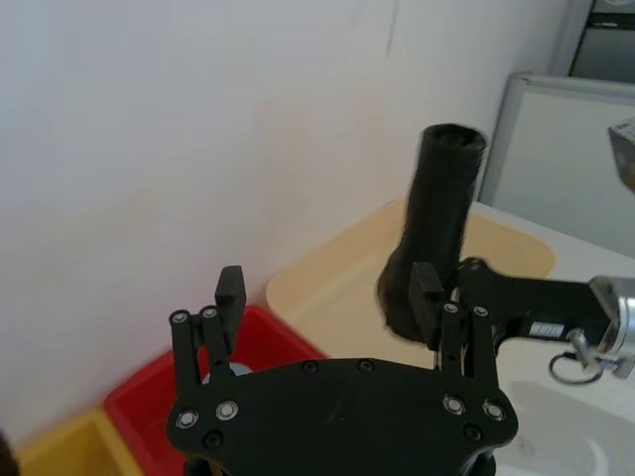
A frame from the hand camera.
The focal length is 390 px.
depth of the spot at pixel x=270, y=70 (centimeters): 37.1
est. distance the spot at pixel x=270, y=129 to the spot at pixel x=147, y=244 (centimeters): 16.3
measured distance the spot at pixel x=132, y=388 to the spot at pixel x=516, y=109 (centimeters): 88.7
range to the spot at pixel x=342, y=229 (centimeters): 57.4
depth reading for the spot at pixel x=132, y=388 (centimeters): 37.3
depth at the spot at pixel x=147, y=244 (centimeters): 34.2
the spot at pixel x=270, y=129 distance from viewpoint (centimeters): 39.6
the spot at pixel x=516, y=109 distance from lens (centimeters): 85.6
